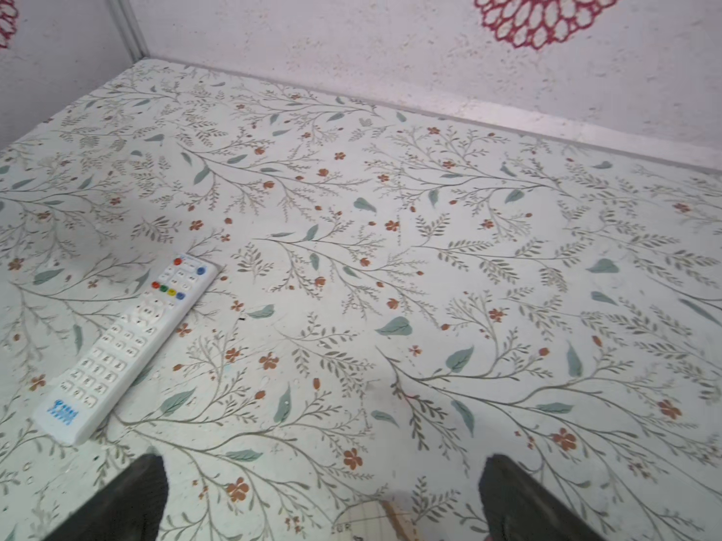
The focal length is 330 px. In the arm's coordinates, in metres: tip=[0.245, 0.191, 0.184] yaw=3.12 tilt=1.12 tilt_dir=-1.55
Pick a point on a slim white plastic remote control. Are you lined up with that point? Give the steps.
Slim white plastic remote control: at (91, 386)
Spot straight below the gripper: (341, 516)
Offset right in the image ≈ -0.205 m
Offset up in the image ≈ 0.089 m
Image right, in the arm's axes = (cos(yaw), sin(yaw)) = (cos(3.12), sin(3.12)) = (-1.000, 0.022)
Image up, in the arm's axes = (-sin(yaw), cos(yaw)) = (-0.022, -1.000)
Move = offset right · image right + offset up · image up = -0.205 · (-1.000, 0.022) + 0.089 · (-0.022, -1.000) = (0.203, -0.094) m
Target = tip + move = (0.245, 0.191) + (0.203, -0.094) = (0.448, 0.097) m
Distance to move = √(0.203² + (-0.094)²) = 0.224 m
Lined up (within 0.02 m)? 0.224 ≥ 0.02, so no
